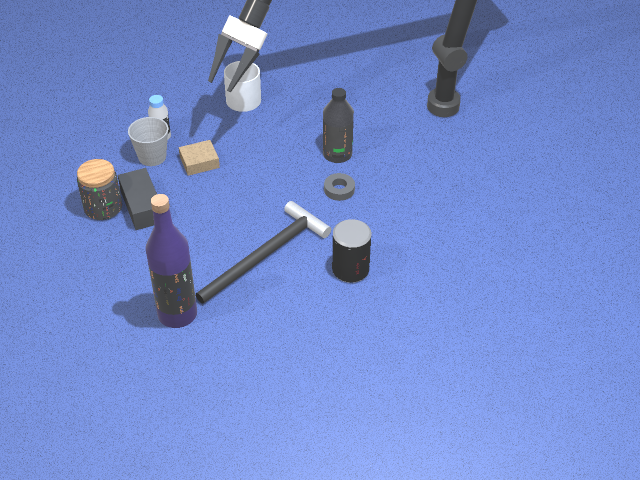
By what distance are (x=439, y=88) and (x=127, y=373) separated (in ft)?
3.196

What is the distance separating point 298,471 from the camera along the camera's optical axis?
5.510 ft

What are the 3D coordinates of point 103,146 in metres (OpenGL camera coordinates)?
(-0.486, 0.210, -2.243)

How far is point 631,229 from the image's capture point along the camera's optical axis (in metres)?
2.071

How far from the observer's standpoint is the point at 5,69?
2.437m

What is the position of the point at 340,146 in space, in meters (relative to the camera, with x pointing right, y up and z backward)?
(0.045, 0.203, -2.173)

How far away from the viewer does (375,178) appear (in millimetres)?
2175

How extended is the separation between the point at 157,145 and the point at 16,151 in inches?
13.31

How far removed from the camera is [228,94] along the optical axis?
231.2 centimetres

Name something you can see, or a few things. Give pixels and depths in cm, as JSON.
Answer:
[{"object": "box", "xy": [199, 157], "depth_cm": 217.5}]

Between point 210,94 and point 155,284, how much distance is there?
2.315 ft

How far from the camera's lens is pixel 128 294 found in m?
1.945

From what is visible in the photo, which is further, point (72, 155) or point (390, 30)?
point (390, 30)

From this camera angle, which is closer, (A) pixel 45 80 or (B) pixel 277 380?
(B) pixel 277 380

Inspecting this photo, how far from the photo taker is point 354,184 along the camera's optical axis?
7.000ft

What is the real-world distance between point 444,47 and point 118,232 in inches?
32.06

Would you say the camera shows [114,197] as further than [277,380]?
Yes

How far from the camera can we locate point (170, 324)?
1882 mm
